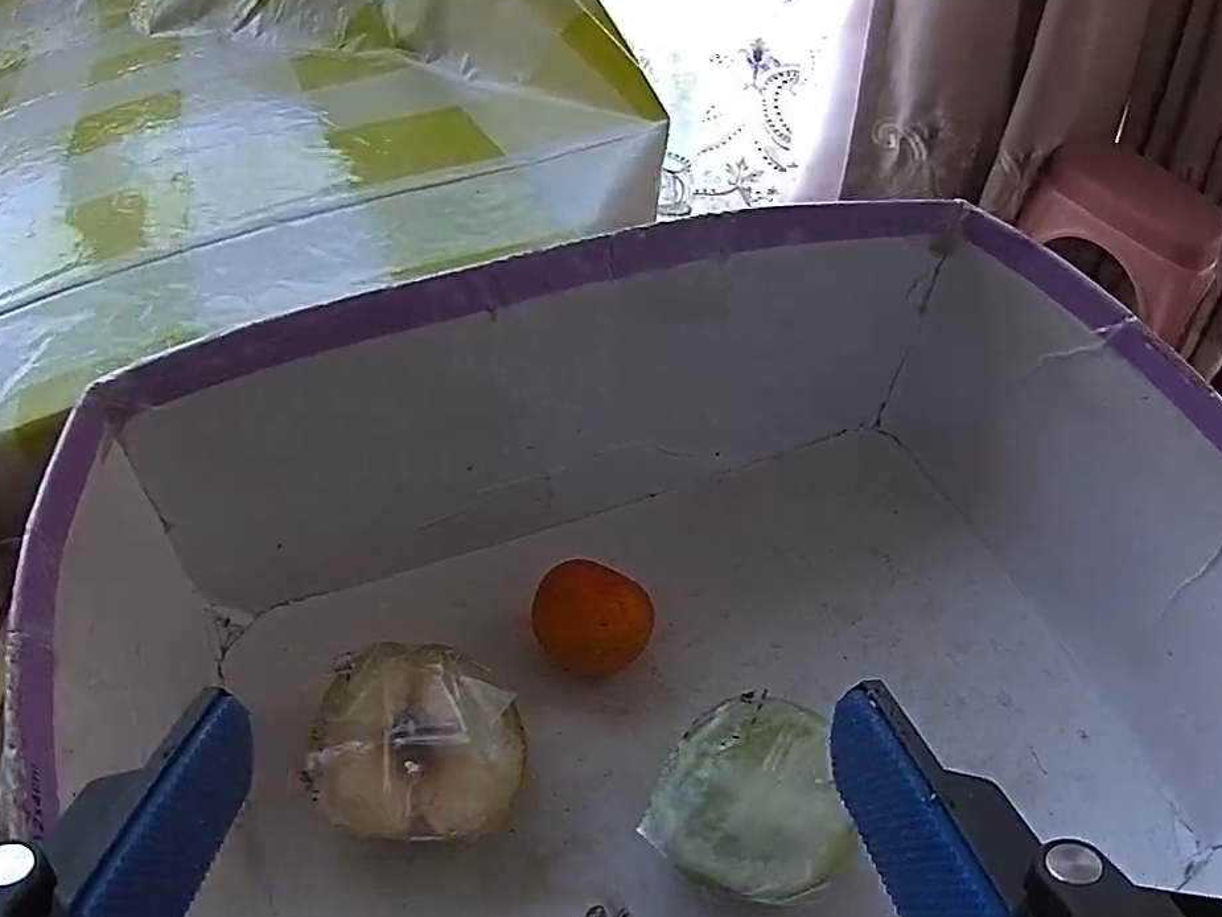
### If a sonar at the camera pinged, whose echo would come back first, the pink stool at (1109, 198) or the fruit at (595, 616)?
the fruit

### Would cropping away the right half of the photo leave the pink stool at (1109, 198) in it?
no

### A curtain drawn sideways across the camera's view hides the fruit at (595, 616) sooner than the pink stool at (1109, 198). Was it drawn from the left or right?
left

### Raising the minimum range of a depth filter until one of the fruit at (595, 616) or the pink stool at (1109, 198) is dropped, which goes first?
the fruit

